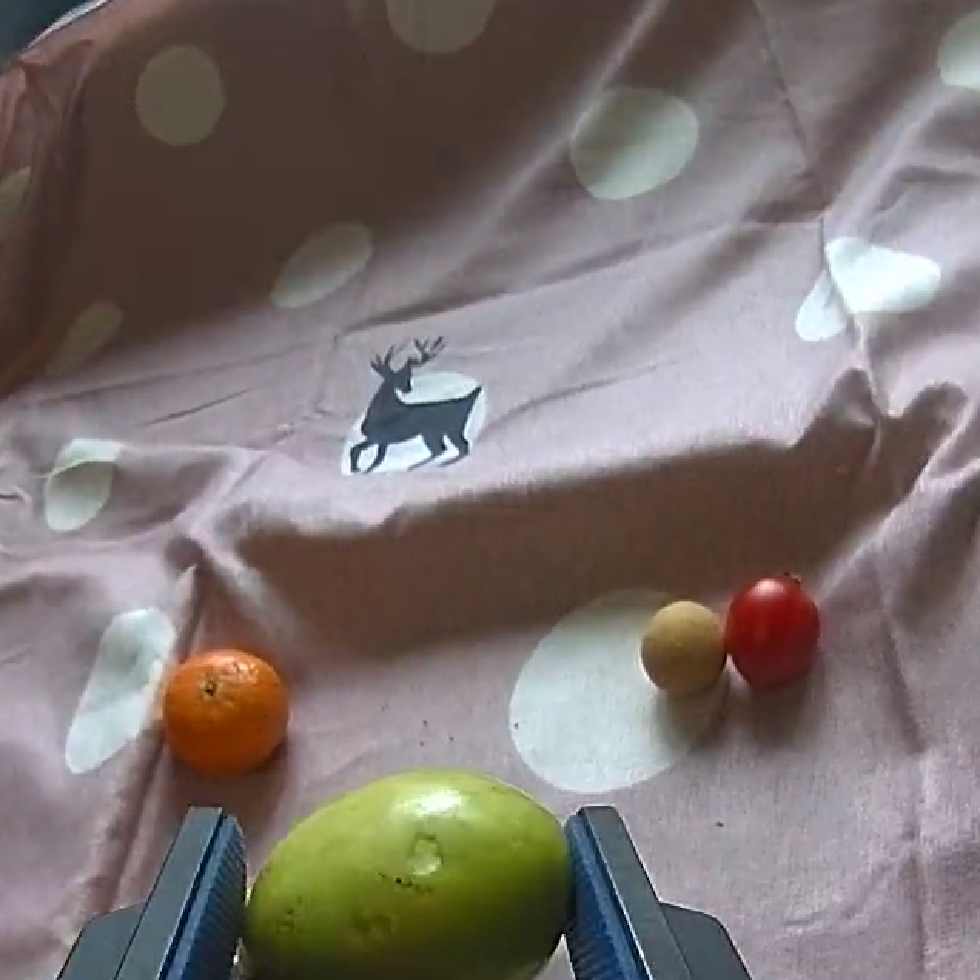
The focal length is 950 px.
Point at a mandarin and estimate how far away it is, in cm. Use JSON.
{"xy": [227, 712], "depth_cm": 30.2}
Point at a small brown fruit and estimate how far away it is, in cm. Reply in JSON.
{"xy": [681, 646], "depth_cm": 25.7}
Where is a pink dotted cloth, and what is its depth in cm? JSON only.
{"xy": [720, 273], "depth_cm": 36.9}
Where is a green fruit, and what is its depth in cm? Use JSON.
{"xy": [407, 912], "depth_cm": 9.9}
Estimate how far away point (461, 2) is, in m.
0.47
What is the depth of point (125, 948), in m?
0.09
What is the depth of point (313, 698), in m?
0.33
